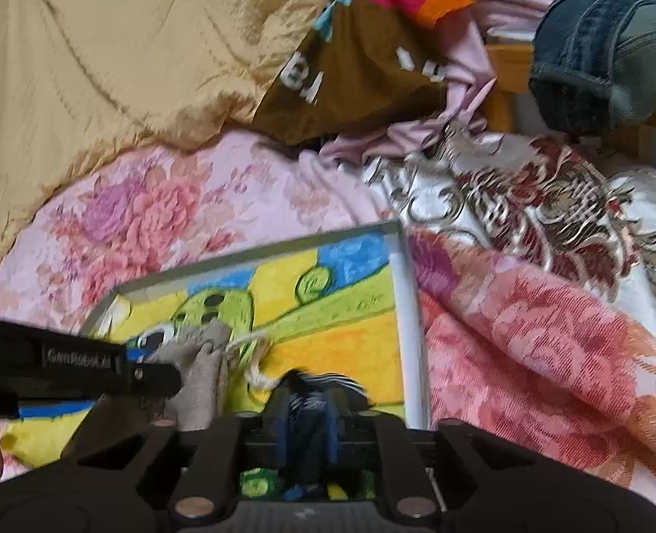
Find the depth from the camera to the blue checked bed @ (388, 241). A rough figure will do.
Blue checked bed not visible

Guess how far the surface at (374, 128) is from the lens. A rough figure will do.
44 cm

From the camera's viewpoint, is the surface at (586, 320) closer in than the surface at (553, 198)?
Yes

